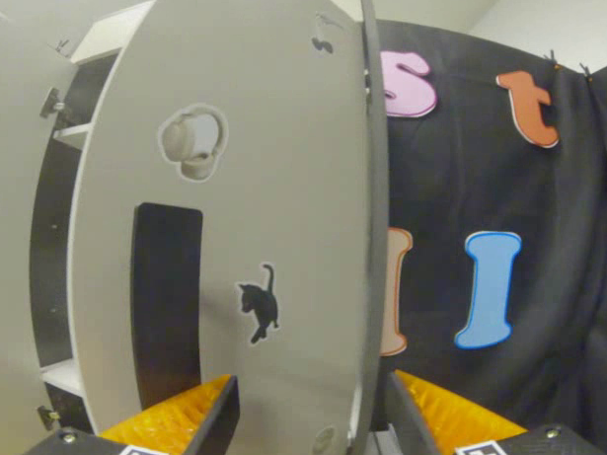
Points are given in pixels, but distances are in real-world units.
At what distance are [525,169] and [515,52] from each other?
0.477m

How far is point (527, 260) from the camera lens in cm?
63.5

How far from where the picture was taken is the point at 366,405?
286mm

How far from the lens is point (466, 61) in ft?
2.269

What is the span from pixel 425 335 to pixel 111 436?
0.694 meters

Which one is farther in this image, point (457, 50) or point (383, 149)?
point (457, 50)

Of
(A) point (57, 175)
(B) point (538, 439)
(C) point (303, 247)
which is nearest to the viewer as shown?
(B) point (538, 439)

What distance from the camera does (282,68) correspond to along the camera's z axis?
0.248m

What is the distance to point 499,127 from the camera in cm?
66.6

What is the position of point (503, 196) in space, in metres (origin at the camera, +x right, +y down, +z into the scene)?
(0.480, -0.092, 0.652)

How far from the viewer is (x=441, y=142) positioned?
674mm

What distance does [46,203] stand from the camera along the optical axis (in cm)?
39.7

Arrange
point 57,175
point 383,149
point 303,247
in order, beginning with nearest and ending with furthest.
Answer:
1. point 303,247
2. point 383,149
3. point 57,175

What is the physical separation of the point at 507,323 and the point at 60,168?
3.336 ft

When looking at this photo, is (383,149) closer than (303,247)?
No

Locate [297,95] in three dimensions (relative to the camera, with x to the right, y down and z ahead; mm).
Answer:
(-6, -133, 259)

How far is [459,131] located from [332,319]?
0.644 meters

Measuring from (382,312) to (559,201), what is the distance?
2.299ft

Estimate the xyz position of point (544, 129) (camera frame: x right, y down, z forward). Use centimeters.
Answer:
(66.0, -32.2, 65.4)

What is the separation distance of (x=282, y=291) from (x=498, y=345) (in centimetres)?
68.9

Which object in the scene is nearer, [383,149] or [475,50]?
[383,149]

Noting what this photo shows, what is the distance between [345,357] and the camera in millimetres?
285

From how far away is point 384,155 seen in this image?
0.324 metres
